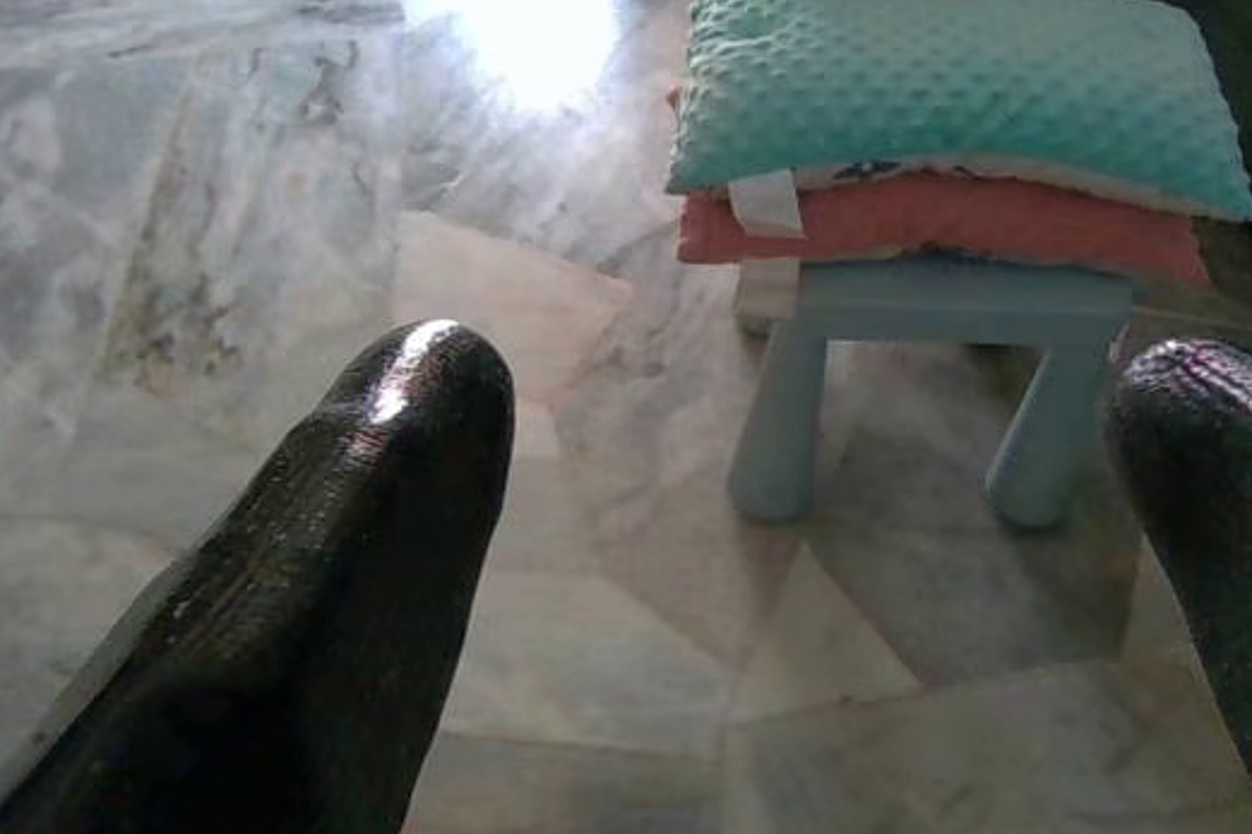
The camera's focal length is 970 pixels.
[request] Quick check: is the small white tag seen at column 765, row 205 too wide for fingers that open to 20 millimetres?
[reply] Yes.
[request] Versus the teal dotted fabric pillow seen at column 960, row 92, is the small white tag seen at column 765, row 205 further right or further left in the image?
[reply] left
